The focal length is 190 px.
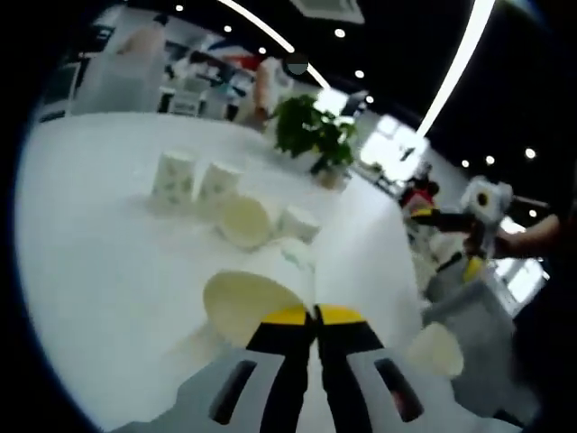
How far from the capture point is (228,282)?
0.315 feet

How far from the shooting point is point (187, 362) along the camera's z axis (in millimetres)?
103

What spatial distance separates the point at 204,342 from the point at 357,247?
39.2 centimetres

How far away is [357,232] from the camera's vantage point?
540mm

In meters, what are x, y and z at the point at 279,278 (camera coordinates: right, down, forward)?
(-0.015, 0.028, 0.094)

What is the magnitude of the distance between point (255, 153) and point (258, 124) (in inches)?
26.49

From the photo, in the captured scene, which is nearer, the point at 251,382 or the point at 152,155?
the point at 251,382

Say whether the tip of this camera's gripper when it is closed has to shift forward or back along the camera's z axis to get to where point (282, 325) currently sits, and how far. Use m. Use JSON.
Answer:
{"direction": "back", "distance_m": 0.043}

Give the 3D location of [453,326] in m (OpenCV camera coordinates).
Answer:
(0.283, 0.203, 0.254)

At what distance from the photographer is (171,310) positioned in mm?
132

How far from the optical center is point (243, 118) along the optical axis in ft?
3.916

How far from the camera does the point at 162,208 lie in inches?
8.49

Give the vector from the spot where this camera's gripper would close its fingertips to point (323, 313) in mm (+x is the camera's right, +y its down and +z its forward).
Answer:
(10, -2, -29)

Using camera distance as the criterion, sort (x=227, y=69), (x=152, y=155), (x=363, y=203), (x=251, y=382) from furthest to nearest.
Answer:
(x=227, y=69) > (x=363, y=203) > (x=152, y=155) > (x=251, y=382)

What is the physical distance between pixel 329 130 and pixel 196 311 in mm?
675

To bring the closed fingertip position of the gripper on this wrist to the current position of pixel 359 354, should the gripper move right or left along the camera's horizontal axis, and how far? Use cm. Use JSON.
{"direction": "right", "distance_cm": 2.2}

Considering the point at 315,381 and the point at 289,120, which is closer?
the point at 315,381

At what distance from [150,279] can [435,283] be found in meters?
1.507

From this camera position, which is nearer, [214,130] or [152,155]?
[152,155]

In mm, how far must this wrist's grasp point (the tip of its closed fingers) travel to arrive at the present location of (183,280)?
139

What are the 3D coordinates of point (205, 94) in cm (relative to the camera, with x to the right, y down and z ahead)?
(-149.4, -183.2, 199.7)

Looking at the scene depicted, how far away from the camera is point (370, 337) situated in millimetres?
70

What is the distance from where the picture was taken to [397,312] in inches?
12.02

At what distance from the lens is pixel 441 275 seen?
1122 mm

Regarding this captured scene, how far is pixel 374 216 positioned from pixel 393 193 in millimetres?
2670

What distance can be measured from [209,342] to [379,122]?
19.515 feet

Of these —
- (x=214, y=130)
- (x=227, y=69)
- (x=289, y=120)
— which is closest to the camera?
(x=289, y=120)
